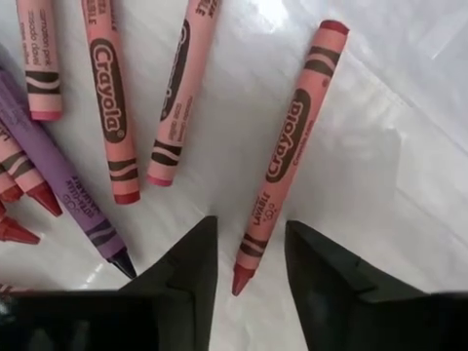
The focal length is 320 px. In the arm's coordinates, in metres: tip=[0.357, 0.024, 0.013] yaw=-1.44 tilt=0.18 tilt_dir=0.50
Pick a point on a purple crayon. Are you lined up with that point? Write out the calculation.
Purple crayon: pixel (36, 146)
Spot straight below the gripper: (254, 230)
Offset right in the picture ≈ -0.068 m
Offset up in the picture ≈ 0.029 m
Picture right, in the arm's axes = (cos(yaw), sin(yaw)) = (cos(-1.44), sin(-1.44)) = (0.130, -0.991)
Picture up, in the arm's axes = (-sin(yaw), cos(yaw)) = (0.991, 0.130)
Move = offset right · picture right + offset up · picture up = -0.068 · (0.130, -0.991) + 0.029 · (0.991, 0.130) = (0.020, 0.071) m
New position = tip + move = (0.357, 0.024) + (0.020, 0.071) = (0.377, 0.095) m
Length of the move = √(0.020² + 0.071²) = 0.074 m
Lined up (within 0.02 m)? 0.074 ≥ 0.02, so no
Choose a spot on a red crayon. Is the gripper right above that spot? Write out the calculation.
Red crayon: pixel (284, 160)
Spot straight below the gripper: (254, 230)
Offset right in the picture ≈ 0.007 m
Offset up in the picture ≈ 0.025 m
Picture right, in the arm's axes = (cos(yaw), sin(yaw)) = (cos(-1.44), sin(-1.44)) = (0.130, -0.991)
Picture up, in the arm's axes = (-sin(yaw), cos(yaw)) = (0.991, 0.130)
Move = offset right · picture right + offset up · picture up = 0.007 · (0.130, -0.991) + 0.025 · (0.991, 0.130) = (0.026, -0.004) m
New position = tip + move = (0.357, 0.024) + (0.026, -0.004) = (0.383, 0.020) m
Length of the move = √(0.026² + (-0.004)²) = 0.026 m
Lined up (within 0.02 m)? 0.026 ≥ 0.02, so no
